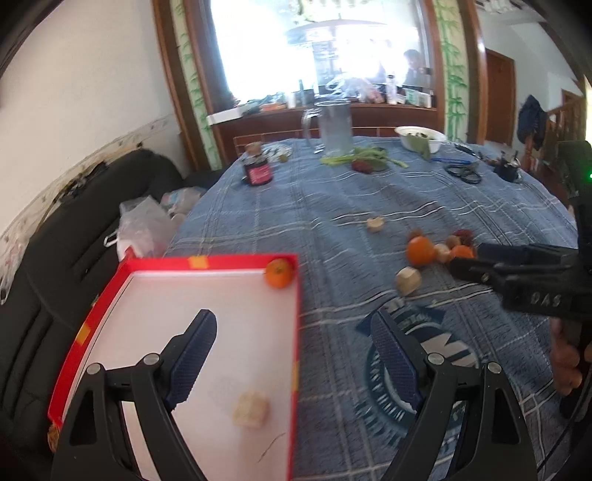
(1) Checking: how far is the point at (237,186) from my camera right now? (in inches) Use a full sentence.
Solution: Measured from the camera, the point at (237,186) is 18 in away.
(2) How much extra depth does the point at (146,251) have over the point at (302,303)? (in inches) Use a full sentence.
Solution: The range offset of the point at (146,251) beyond the point at (302,303) is 16 in.
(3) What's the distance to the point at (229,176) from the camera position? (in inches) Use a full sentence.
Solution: The depth of the point at (229,176) is 20 in.
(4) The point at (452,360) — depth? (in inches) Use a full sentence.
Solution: The camera is separated from the point at (452,360) by 5 in.
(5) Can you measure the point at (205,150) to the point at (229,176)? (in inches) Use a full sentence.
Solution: The estimated distance from the point at (229,176) to the point at (205,150) is 44 in.
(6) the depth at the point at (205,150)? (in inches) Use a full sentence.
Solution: Relative to the camera, the point at (205,150) sits at a depth of 55 in.
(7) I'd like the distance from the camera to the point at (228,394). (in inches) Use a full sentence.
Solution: In this image, the depth of the point at (228,394) is roughly 6 in.
